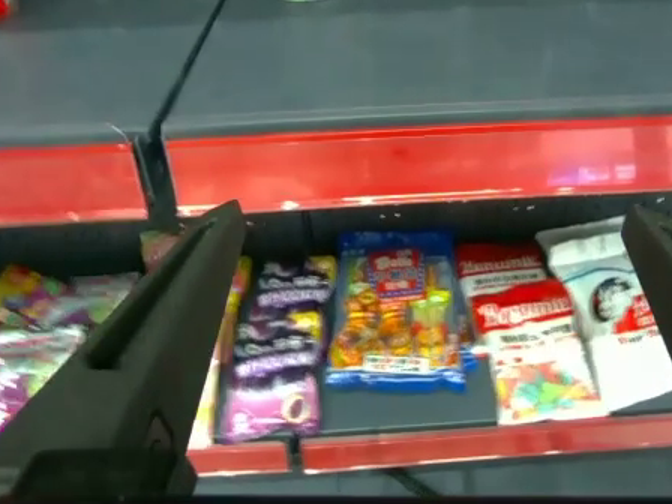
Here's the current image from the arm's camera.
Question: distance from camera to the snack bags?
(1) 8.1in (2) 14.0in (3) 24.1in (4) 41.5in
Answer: 3

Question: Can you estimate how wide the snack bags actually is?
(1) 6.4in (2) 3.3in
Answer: 1

